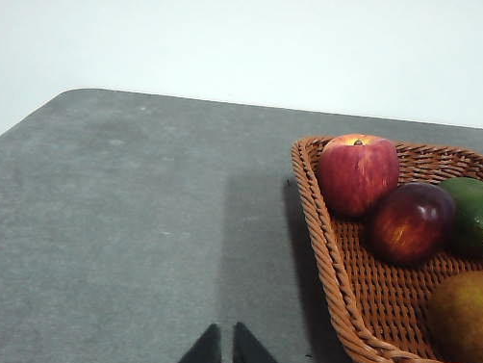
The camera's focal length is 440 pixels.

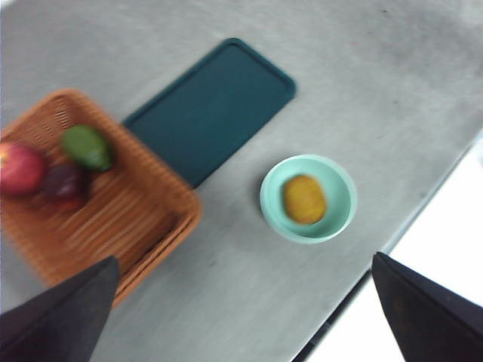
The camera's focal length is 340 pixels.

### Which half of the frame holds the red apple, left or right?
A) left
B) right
A

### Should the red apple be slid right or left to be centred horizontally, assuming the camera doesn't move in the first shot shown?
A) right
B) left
B

